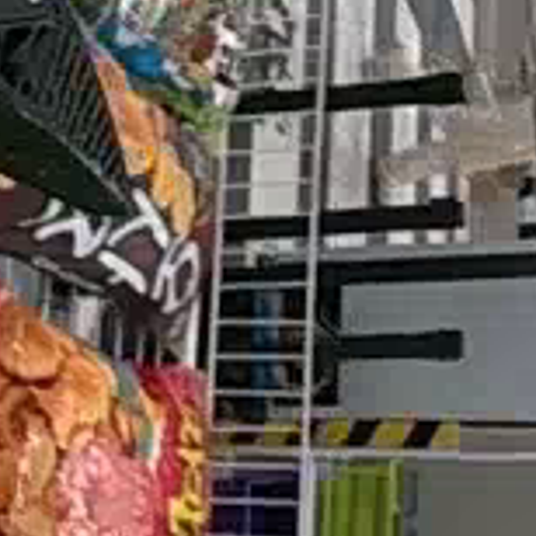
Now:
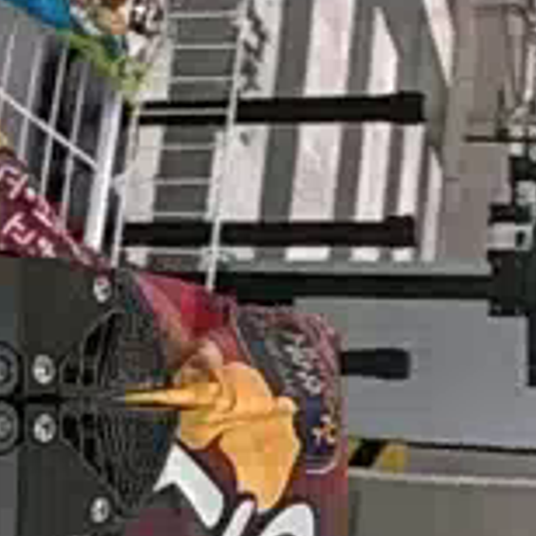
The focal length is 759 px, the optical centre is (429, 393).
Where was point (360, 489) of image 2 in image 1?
[416, 468]
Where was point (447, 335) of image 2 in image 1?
[499, 314]
